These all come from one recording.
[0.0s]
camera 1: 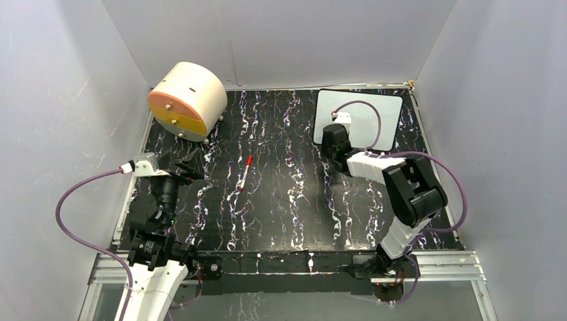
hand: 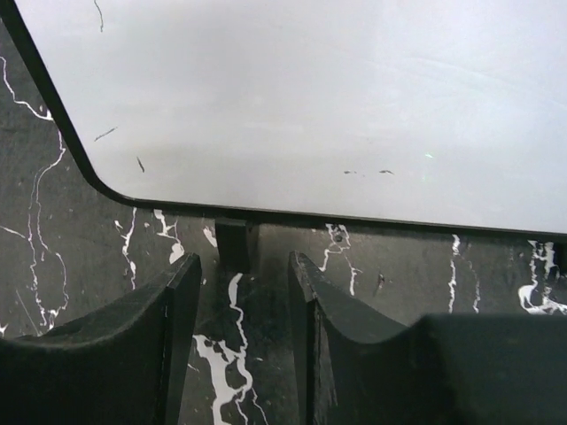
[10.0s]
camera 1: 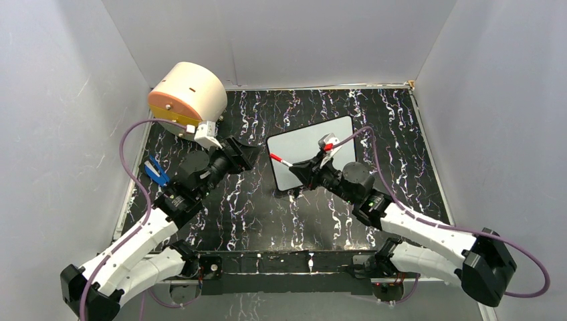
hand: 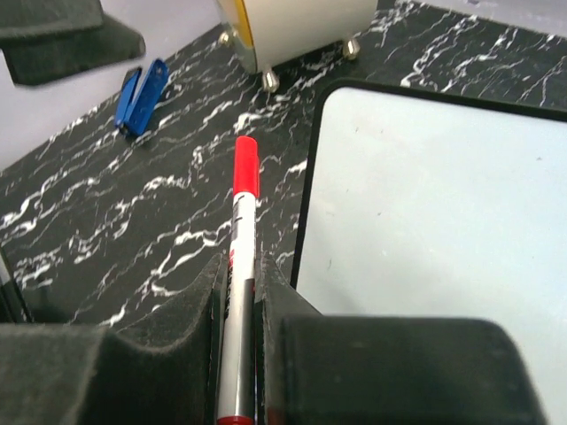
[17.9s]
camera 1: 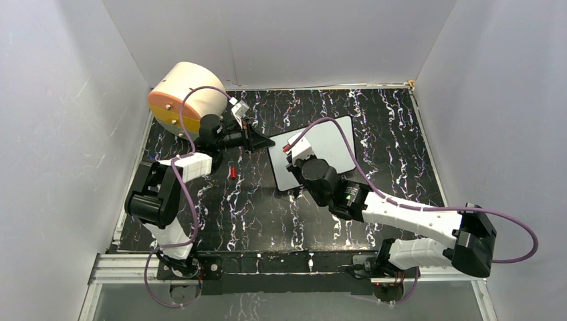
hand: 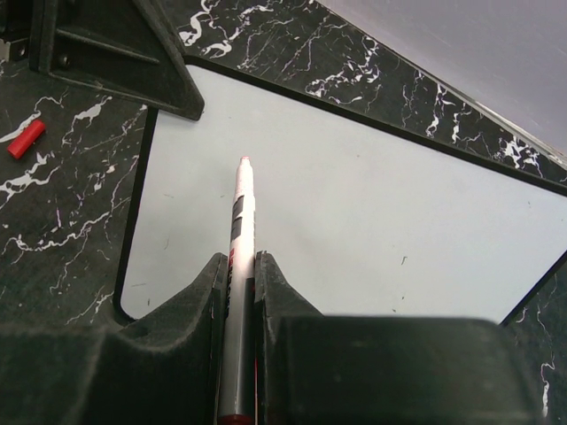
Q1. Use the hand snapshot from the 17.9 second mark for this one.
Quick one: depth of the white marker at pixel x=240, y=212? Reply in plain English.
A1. Estimated at 159 mm.

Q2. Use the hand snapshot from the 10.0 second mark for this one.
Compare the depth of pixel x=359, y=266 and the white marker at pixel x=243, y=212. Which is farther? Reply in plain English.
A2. Pixel x=359, y=266 is more distant.

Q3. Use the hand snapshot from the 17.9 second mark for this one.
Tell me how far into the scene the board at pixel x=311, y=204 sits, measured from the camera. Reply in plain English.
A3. 250 mm, roughly.

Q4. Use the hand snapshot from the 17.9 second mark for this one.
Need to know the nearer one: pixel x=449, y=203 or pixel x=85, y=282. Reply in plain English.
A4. Closer: pixel x=449, y=203

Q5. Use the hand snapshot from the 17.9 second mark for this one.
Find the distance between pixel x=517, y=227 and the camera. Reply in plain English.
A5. About 265 mm from the camera.

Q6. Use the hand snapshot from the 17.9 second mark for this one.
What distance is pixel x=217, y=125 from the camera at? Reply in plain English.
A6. I'd say 222 mm.

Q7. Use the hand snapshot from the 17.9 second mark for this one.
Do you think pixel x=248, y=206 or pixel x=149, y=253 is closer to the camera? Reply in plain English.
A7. Going with pixel x=248, y=206.

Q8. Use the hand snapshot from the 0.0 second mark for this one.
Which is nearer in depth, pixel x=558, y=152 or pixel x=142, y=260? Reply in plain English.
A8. Pixel x=558, y=152 is in front.

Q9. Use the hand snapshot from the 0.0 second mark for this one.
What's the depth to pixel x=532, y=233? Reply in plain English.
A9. The camera is 164 mm from pixel x=532, y=233.

